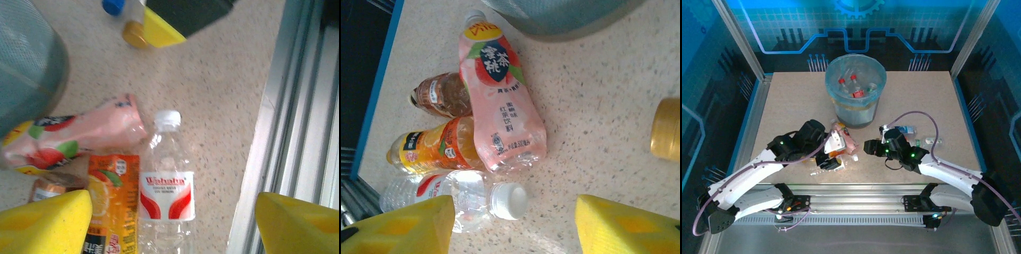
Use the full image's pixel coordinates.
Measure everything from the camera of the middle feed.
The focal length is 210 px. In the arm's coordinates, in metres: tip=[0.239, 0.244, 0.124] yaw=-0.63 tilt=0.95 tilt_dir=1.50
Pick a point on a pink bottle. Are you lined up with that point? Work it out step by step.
Pink bottle: at (499, 106)
Spot straight below the gripper: (591, 199)
Offset right in the picture ≈ -0.055 m
Offset up in the picture ≈ 0.082 m
Picture right, in the arm's axes = (cos(yaw), sin(yaw)) = (cos(-0.63), sin(-0.63)) = (0.808, -0.589)
Picture up, in the arm's axes = (-sin(yaw), cos(yaw)) = (0.589, 0.808)
Move = offset right × picture right + offset up × picture up = -0.055 × (0.808, -0.589) + 0.082 × (0.589, 0.808) = (0.004, 0.099) m
Target = tip + move = (0.239, 0.244) + (0.004, 0.099) = (0.243, 0.343) m
Length of the move = √(0.004² + 0.099²) = 0.099 m
Lined up (within 0.02 m)? 0.099 ≥ 0.02, so no
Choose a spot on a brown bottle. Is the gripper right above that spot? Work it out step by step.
Brown bottle: at (441, 95)
Spot straight below the gripper: (591, 199)
Offset right in the picture ≈ -0.139 m
Offset up in the picture ≈ 0.116 m
Picture right, in the arm's axes = (cos(yaw), sin(yaw)) = (cos(-0.63), sin(-0.63)) = (0.808, -0.589)
Picture up, in the arm's axes = (-sin(yaw), cos(yaw)) = (0.589, 0.808)
Move = offset right × picture right + offset up × picture up = -0.139 × (0.808, -0.589) + 0.116 × (0.589, 0.808) = (-0.044, 0.176) m
Target = tip + move = (0.239, 0.244) + (-0.044, 0.176) = (0.195, 0.420) m
Length of the move = √((-0.044)² + 0.176²) = 0.181 m
Lined up (within 0.02 m)? 0.181 ≥ 0.02, so no
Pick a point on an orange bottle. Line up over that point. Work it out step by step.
Orange bottle: at (432, 149)
Spot straight below the gripper: (591, 199)
Offset right in the picture ≈ -0.152 m
Offset up in the picture ≈ 0.055 m
Picture right, in the arm's axes = (cos(yaw), sin(yaw)) = (cos(-0.63), sin(-0.63)) = (0.808, -0.589)
Picture up, in the arm's axes = (-sin(yaw), cos(yaw)) = (0.589, 0.808)
Move = offset right × picture right + offset up × picture up = -0.152 × (0.808, -0.589) + 0.055 × (0.589, 0.808) = (-0.090, 0.134) m
Target = tip + move = (0.239, 0.244) + (-0.090, 0.134) = (0.149, 0.378) m
Length of the move = √((-0.090)² + 0.134²) = 0.161 m
Lined up before moving (within 0.02 m)? 0.161 ≥ 0.02, so no
